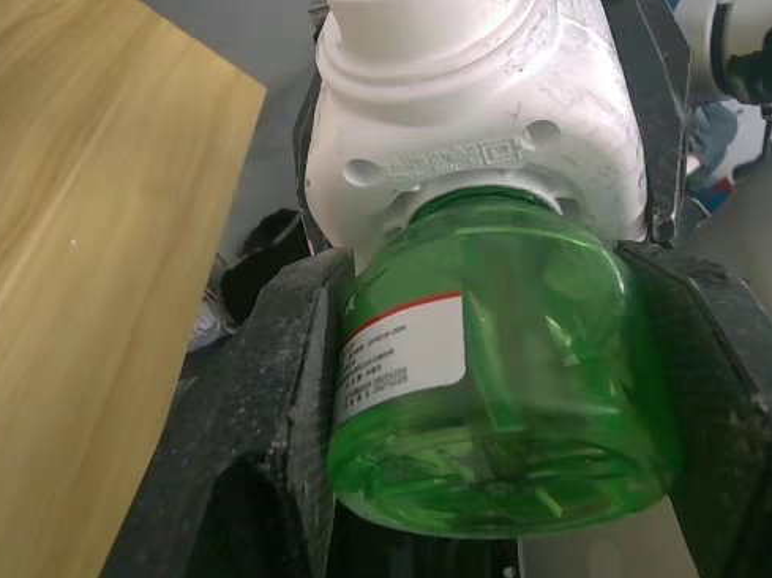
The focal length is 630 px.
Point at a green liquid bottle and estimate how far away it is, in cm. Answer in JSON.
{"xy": [502, 405], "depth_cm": 6.6}
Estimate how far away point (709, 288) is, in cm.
7.0
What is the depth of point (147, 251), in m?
0.365
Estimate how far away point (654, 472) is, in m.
0.071
